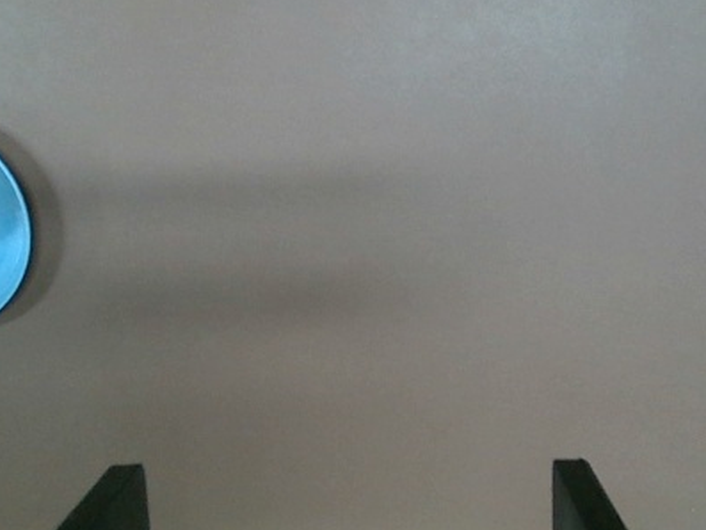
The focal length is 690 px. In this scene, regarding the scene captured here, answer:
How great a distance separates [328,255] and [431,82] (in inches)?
6.90

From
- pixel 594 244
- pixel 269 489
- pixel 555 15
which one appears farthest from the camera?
pixel 269 489

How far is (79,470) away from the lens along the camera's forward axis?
0.692 meters

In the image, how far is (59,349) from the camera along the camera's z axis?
661 mm

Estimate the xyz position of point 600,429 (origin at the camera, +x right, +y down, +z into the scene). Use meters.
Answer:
(0.231, 0.153, 0.638)

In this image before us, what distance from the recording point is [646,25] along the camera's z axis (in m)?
0.542

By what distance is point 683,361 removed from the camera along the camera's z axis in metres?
0.615

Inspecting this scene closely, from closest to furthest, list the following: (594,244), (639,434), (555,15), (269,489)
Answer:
1. (555,15)
2. (594,244)
3. (639,434)
4. (269,489)

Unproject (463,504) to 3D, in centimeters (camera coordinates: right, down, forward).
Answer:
(10.7, 22.8, 66.9)

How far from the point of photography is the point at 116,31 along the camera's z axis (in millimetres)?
581

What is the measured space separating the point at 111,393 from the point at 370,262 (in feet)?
0.908

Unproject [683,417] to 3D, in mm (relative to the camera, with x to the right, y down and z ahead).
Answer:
(307, 141, 628)

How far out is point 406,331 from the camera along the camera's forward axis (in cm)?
62.9

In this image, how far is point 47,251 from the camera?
0.638 metres

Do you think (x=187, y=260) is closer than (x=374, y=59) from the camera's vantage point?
No

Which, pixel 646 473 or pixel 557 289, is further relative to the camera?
pixel 646 473

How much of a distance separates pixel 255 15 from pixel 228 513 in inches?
18.37

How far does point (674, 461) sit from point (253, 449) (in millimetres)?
398

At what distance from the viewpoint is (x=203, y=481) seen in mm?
684

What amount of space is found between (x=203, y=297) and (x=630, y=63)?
42.5 cm

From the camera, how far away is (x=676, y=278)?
595mm

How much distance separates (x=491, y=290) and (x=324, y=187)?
0.174 metres

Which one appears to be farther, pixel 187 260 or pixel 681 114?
pixel 187 260
